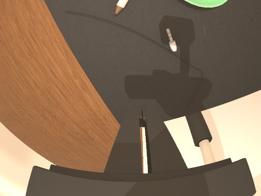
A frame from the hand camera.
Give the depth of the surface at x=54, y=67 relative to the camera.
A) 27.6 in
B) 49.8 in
B)
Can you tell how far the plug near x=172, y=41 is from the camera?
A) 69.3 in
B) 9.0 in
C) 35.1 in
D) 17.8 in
B)
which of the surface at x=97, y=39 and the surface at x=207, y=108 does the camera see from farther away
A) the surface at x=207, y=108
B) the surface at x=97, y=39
A)
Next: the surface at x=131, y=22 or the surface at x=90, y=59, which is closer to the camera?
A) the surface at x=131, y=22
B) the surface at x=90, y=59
A)
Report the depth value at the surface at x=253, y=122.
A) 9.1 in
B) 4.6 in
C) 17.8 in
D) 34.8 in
C)
